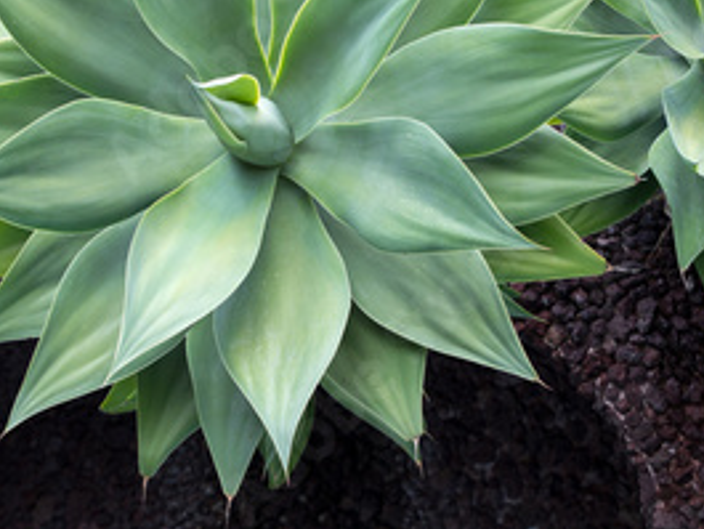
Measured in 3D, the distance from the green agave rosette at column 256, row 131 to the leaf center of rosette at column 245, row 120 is 0.1 feet.
